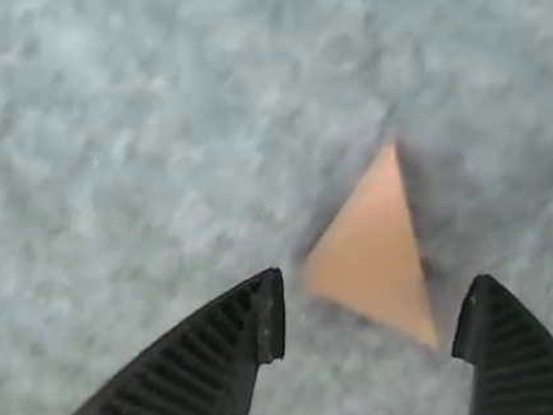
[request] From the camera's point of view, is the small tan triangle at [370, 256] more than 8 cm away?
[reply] Yes.
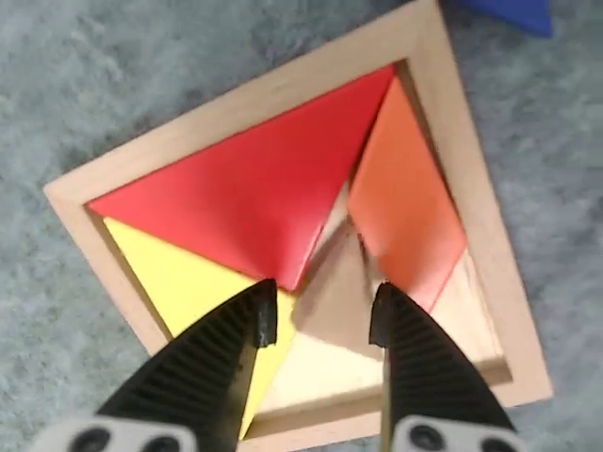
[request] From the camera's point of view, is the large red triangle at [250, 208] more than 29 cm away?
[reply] No.
